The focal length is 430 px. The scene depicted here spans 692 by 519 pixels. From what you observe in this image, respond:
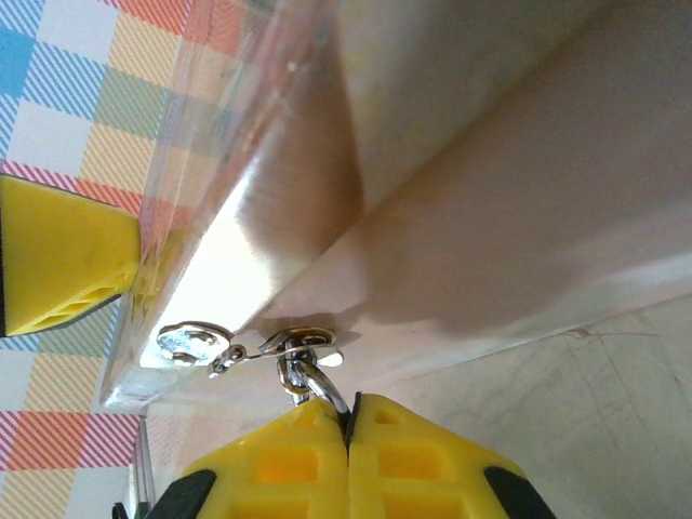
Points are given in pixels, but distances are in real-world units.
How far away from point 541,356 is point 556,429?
0.054 feet

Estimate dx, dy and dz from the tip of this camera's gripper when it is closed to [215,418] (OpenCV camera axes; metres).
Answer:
(-0.097, 0.086, 0.231)

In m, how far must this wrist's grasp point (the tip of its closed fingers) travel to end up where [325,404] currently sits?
0.01

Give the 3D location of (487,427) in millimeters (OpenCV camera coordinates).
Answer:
(38, 44, 111)

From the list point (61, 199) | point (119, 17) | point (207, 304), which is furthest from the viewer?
point (119, 17)

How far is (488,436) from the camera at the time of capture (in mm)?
110

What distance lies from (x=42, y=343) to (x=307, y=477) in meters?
0.70

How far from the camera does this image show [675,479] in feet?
0.25

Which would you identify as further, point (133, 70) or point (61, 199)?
point (133, 70)

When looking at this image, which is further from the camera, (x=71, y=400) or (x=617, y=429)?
(x=71, y=400)

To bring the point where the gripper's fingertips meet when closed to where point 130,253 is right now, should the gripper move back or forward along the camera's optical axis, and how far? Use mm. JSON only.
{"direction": "forward", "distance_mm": 49}

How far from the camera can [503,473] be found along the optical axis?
6.2 centimetres

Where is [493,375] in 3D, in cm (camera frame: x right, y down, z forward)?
(4.1, 3.1, 11.3)

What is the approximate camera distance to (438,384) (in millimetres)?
129

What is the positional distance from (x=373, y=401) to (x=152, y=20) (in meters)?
0.77

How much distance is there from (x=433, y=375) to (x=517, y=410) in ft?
0.10

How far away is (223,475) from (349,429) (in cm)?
2.3

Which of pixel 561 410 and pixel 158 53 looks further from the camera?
pixel 158 53

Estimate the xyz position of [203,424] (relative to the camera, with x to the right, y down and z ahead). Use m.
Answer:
(-0.114, 0.136, 0.352)

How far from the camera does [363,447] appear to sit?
7.0cm

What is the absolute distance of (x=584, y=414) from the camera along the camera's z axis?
0.09m

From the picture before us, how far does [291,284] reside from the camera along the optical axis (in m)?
0.07

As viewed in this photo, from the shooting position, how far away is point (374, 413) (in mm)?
83

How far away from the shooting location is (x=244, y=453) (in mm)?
68

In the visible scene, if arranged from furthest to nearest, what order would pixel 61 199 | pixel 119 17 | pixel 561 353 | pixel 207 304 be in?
pixel 119 17 → pixel 61 199 → pixel 561 353 → pixel 207 304

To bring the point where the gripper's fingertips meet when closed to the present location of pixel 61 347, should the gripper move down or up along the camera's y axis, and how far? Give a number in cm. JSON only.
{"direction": "down", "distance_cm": 9.5}
